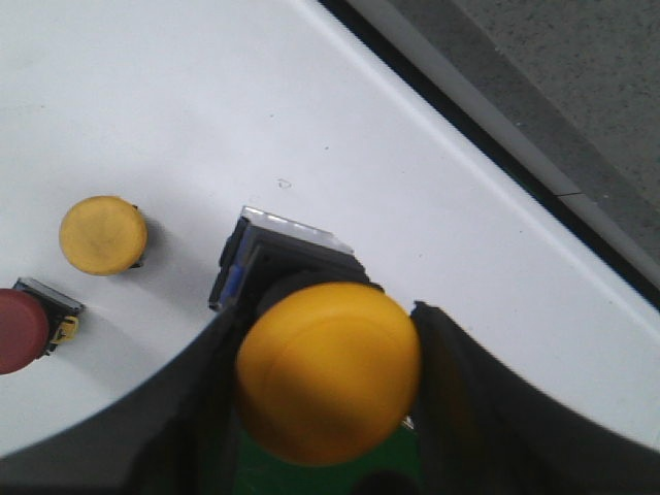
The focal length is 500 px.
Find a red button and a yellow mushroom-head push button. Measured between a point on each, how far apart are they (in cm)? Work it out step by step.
Red button: pixel (24, 322), depth ~ 23.2 cm
Yellow mushroom-head push button: pixel (328, 363), depth ~ 10.0 cm
Offset in the image plane ~ 14.0 cm
Depth offset = 23.2 - 10.0 = 13.2 cm
Total distance = sqrt(offset in the image plane**2 + depth offset**2) = sqrt(14.0**2 + 13.2**2) = 19.2 cm
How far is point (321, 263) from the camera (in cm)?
13.9
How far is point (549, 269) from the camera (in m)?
0.415
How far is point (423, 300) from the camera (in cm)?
37.9
